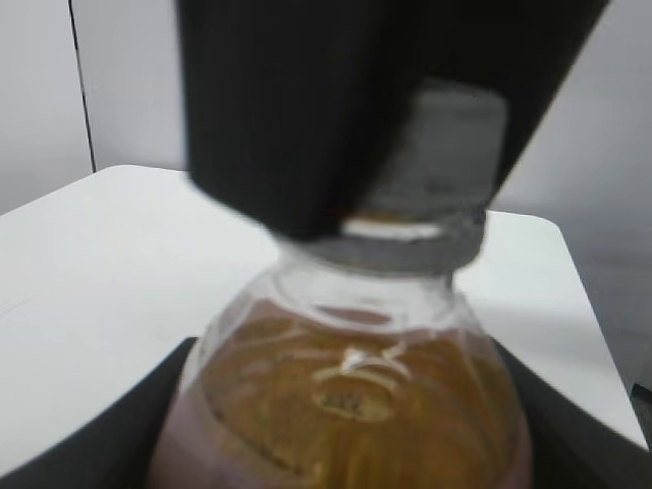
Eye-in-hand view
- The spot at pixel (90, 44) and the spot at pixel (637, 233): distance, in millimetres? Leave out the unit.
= 672
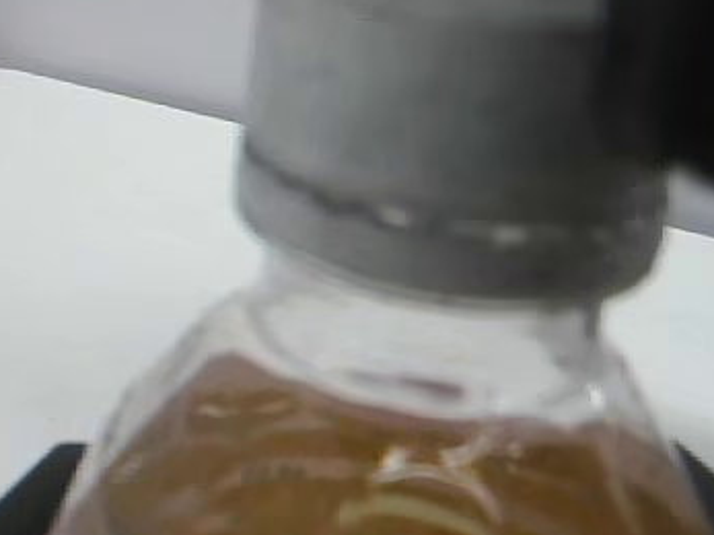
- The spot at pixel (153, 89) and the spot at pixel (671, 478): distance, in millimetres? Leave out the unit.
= 581
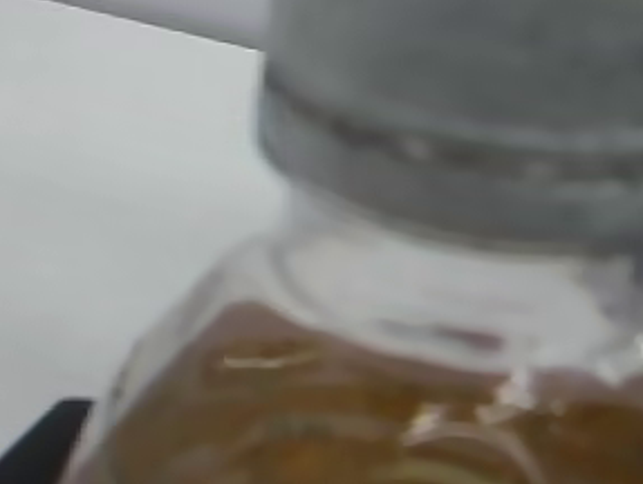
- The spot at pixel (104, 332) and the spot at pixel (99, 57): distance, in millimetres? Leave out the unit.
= 259
